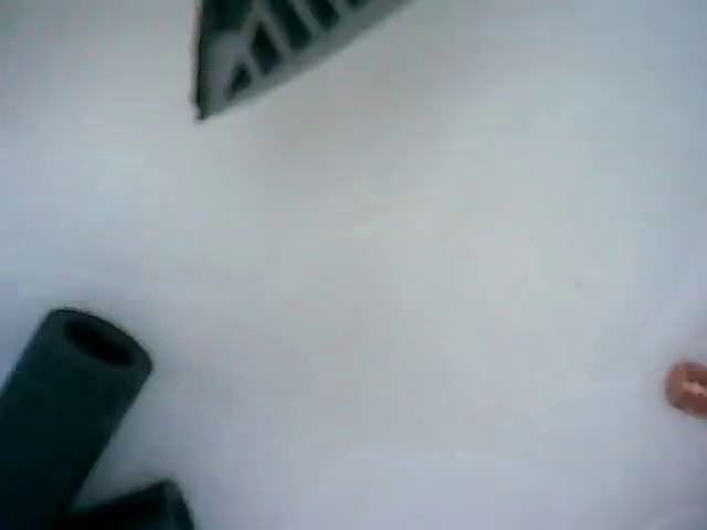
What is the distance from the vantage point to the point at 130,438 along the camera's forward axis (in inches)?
6.62

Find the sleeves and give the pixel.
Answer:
(61, 410)
